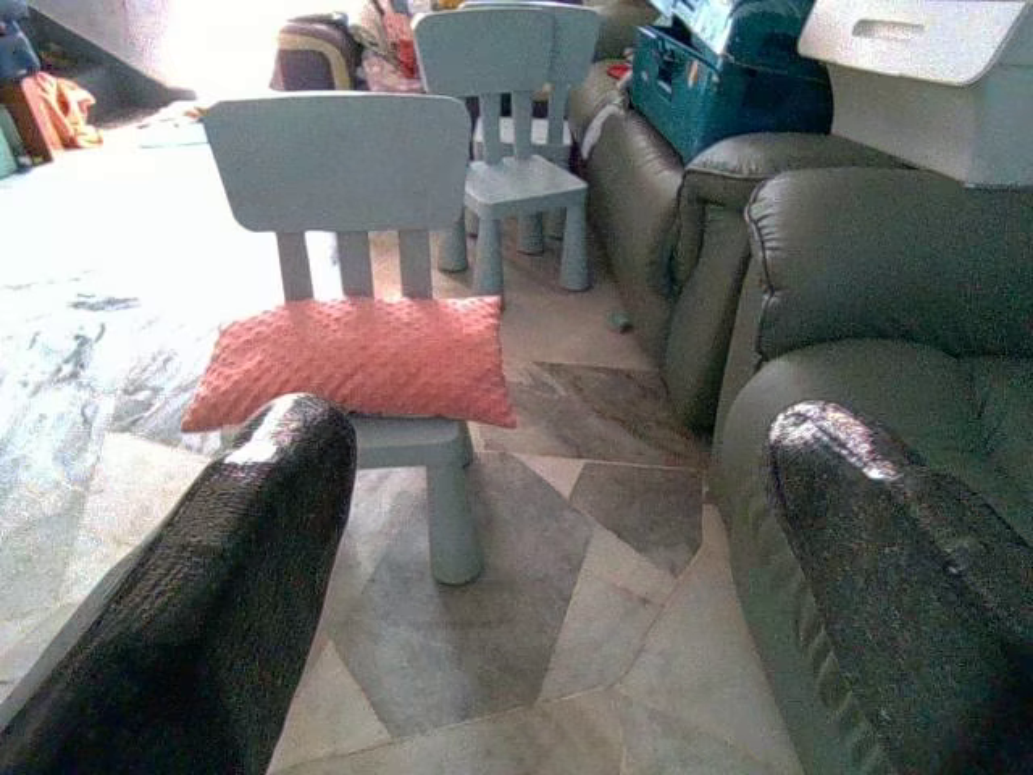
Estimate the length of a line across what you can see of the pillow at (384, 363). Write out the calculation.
Physical size ≈ 40.5 cm
Edges: (208, 365), (500, 362)
Size in the image = √((500 - 208)² + (365 - 362)²) = 292 px
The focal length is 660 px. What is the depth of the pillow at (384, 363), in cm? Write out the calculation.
Distance from the camera = focal length × physical size / size in the image = 660 × 40.5 / 292 = 91.5 cm
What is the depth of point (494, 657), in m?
0.947
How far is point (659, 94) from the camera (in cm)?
138.4
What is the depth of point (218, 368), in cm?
89.6
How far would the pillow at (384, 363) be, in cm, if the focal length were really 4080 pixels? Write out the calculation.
Distance from the camera = focal length × physical size / size in the image = 4080 × 40.5 / 292 = 565.9 cm
